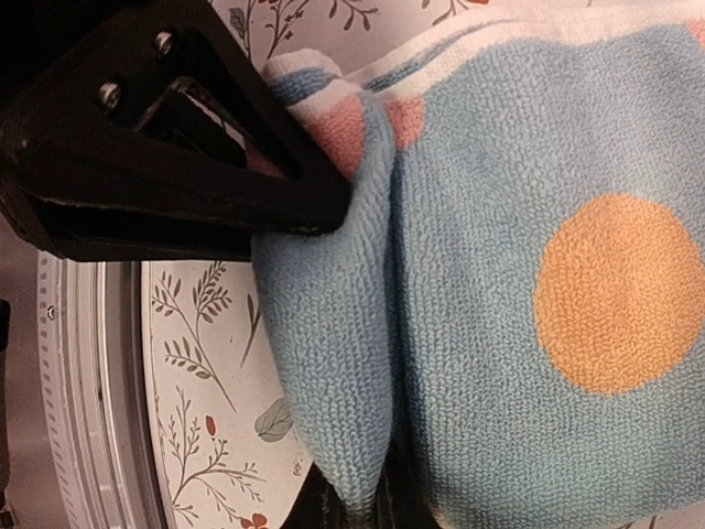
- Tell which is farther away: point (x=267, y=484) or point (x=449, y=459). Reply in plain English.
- I think point (x=267, y=484).
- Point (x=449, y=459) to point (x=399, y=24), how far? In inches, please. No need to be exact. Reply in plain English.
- Straight line: 5 inches.
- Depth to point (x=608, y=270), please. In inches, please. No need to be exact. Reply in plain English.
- It's 3 inches away.
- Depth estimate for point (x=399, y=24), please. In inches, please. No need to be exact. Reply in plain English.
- Looks like 4 inches.
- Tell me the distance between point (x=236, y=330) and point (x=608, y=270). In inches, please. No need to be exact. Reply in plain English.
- Just about 5 inches.
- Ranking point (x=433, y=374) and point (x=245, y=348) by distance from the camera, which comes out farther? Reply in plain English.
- My answer is point (x=245, y=348).
